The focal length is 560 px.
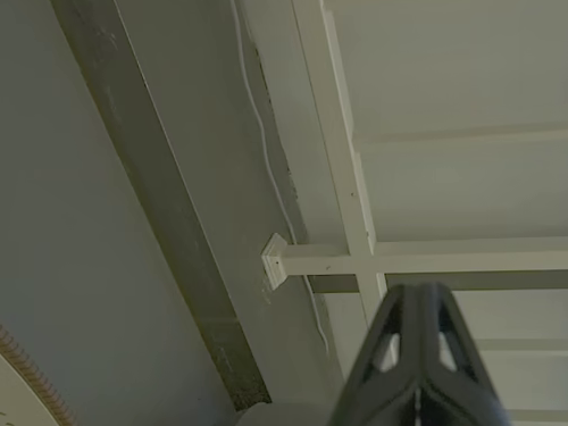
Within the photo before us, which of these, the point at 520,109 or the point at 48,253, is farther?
the point at 520,109

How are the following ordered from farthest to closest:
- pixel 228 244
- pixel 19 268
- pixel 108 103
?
1. pixel 228 244
2. pixel 108 103
3. pixel 19 268

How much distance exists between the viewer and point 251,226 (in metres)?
0.909

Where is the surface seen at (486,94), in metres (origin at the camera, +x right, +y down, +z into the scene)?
(0.350, -0.209, 0.936)

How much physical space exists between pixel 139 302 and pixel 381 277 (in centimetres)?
37.7

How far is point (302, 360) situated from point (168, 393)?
33.6 cm

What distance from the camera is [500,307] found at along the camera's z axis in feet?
3.581

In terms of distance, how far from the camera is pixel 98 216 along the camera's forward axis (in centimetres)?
70.9

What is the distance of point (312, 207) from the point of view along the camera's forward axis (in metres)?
1.127

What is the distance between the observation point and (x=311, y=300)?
1.125 metres

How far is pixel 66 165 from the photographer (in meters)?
0.672

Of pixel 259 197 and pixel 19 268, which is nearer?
pixel 19 268

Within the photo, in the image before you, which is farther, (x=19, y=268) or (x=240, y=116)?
(x=240, y=116)

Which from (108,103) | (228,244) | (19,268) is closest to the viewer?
(19,268)

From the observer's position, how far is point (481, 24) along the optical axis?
886 millimetres

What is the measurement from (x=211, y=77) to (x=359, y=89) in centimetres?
29.6

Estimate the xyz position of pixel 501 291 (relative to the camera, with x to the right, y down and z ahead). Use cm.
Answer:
(44.6, 15.8, 107.7)

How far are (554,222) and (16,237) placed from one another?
0.881 m

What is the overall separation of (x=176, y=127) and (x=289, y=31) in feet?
1.146

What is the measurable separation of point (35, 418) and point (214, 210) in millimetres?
410

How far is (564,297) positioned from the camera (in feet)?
3.374

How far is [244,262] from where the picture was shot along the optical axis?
0.877m

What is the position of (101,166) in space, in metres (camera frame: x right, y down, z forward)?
(-0.212, -0.054, 0.720)
